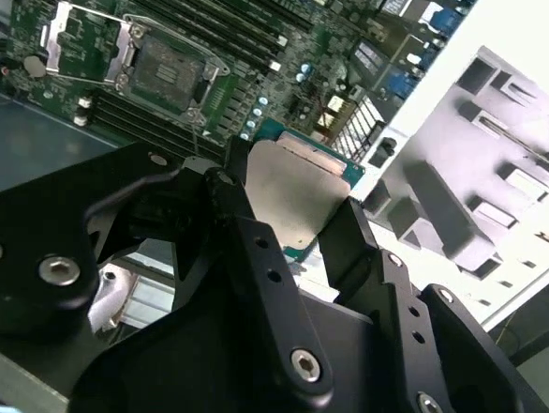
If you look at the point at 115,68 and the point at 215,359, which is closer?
the point at 215,359

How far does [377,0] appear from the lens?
1.025 ft

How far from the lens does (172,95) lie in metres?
0.354

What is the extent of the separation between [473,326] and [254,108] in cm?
29.9

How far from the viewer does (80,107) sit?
0.349 m

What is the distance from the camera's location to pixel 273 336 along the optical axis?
0.064 metres

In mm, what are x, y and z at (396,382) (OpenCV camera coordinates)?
(23, 34, 72)

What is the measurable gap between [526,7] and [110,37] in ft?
1.226

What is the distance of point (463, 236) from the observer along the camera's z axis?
0.297 m

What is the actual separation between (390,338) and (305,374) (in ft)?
0.101

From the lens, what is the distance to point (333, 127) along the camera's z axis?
354mm

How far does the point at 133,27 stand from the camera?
32.1 cm

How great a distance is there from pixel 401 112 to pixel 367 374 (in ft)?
0.552

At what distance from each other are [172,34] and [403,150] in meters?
0.258

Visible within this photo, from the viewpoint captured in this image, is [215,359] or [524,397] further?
[524,397]

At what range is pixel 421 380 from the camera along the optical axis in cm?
7.4

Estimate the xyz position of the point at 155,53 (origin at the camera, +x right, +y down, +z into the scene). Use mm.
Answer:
(-109, -139, 334)

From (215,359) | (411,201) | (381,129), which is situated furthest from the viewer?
(411,201)

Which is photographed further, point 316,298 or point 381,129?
point 381,129

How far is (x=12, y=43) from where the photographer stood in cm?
33.3

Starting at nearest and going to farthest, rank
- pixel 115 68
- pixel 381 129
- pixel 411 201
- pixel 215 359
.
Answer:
1. pixel 215 359
2. pixel 381 129
3. pixel 115 68
4. pixel 411 201

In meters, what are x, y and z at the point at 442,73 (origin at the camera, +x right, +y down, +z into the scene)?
(0.090, -0.071, 0.199)

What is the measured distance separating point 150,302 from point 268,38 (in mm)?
389
